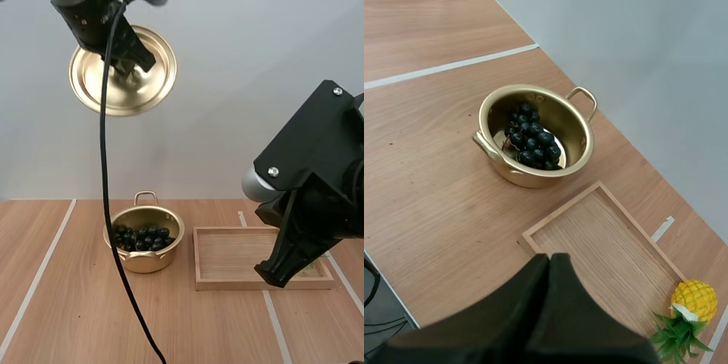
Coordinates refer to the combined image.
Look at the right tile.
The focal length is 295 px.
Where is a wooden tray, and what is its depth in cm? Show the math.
Location: (602, 254)
Endpoints: (560, 208), (652, 311)
Apparent size = √((652 - 560)² + (311 - 208)²) = 138 px
Actual size ≈ 19.3 cm
Distance = focal length × actual size / apparent size = 295 × 19.3 / 138 = 41.3 cm
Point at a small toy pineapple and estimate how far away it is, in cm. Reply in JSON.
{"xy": [685, 311], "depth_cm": 36.6}
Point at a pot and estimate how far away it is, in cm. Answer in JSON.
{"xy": [515, 171], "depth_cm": 37.8}
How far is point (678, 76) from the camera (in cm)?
45.9
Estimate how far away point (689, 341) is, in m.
0.350
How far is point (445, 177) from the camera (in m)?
0.396
